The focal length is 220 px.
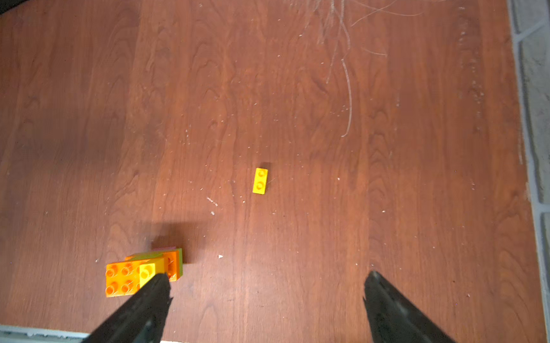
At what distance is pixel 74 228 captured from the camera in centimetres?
29.5

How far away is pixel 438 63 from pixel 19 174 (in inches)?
25.73

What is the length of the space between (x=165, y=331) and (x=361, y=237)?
0.29 metres

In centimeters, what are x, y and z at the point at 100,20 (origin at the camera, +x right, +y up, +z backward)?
(-28.6, 23.0, -33.2)

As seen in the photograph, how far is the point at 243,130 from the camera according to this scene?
318mm

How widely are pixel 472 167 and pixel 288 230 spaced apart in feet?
0.93

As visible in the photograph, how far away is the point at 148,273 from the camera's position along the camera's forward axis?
9.07 inches

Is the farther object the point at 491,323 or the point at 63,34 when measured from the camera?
the point at 63,34

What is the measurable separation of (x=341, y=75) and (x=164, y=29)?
291mm

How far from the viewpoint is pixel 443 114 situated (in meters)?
0.33

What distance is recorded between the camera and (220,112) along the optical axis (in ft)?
1.05

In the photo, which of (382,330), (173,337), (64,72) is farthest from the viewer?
(64,72)

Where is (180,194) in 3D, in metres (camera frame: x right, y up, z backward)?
(-0.137, -0.031, -0.305)

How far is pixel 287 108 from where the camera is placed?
1.064 feet

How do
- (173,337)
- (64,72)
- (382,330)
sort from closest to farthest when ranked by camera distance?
(382,330) → (173,337) → (64,72)

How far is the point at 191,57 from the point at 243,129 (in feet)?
0.45

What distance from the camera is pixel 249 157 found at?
12.34 inches

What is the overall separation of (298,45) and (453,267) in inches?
14.72

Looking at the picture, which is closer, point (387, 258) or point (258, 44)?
point (387, 258)

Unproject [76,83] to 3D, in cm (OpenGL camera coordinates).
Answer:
(-30.9, 12.8, -31.9)

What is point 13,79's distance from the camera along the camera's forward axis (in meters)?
0.32

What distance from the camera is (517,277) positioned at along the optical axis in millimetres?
310
